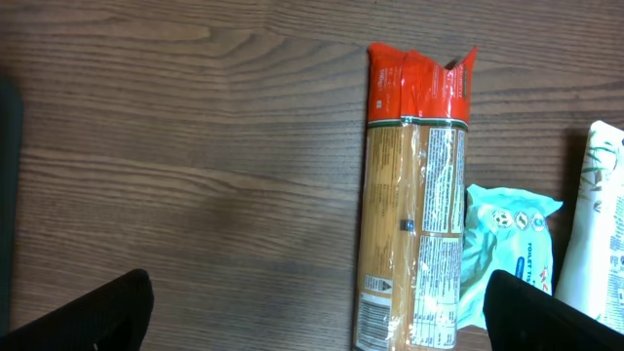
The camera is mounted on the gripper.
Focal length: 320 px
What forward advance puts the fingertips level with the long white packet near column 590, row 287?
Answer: Approximately 10.1 centimeters.
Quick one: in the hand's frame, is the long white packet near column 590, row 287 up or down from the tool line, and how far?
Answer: 10.2 centimeters down.
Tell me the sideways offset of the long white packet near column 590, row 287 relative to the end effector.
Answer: 20.5 centimeters right.
